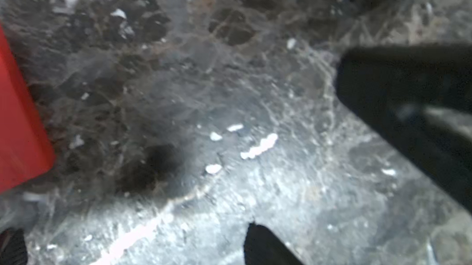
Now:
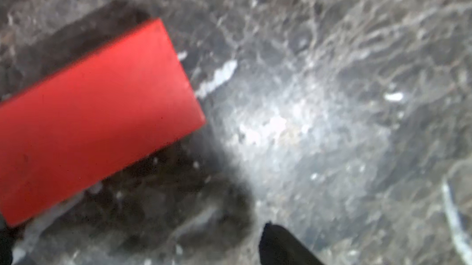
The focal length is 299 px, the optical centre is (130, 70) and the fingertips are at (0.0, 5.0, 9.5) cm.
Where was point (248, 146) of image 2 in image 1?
[282, 198]
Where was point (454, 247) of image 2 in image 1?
out of view
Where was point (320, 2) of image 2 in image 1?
[336, 99]
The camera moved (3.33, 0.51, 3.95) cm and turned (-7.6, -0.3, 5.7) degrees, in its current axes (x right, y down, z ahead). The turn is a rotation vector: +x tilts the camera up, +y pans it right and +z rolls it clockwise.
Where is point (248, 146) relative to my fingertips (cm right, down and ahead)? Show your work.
In image 1: (282, 198)
Lens distortion: small
With the camera's turn undone = (282, 198) rotated by (7.6, 0.3, -5.7) degrees = (287, 139)
Parallax in x = 287 - 248 = 39 px
Pixels from centre = 287 - 130 = 157 px
Depth = (focal length * move right - pixels from centre * move ahead) / parallax = (299 * 3.33 - 157 * 3.95) / 39 = (995.67 - 620.15) / 39 = 375.52 / 39 = 9.6 cm
Right of the camera = (x - centre x) * depth / focal length = (248 - 130) * 9.6 / 299 = 3.8 cm
Down from the camera = (y - centre y) * depth / focal length = (146 - 70) * 9.6 / 299 = 2.4 cm
Offset = (right, down, depth) - fingertips = (3.8, 2.4, 9.6) - (0.0, 5.0, 9.5) = (3.8, -2.6, 0.1) cm
If I closed now, would that point be between the fingertips? no
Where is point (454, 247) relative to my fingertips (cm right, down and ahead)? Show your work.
In image 1: out of view, so can't triangulate
Depth by eye: about 10.8 cm
Right of the camera: about 11.8 cm
Down from the camera: about 6.0 cm
Offset = (right, down, depth) - fingertips = (11.8, 6.0, 10.8) - (0.0, 5.0, 9.5) = (11.8, 1.0, 1.3) cm
If I closed now, would that point be between the fingertips? no
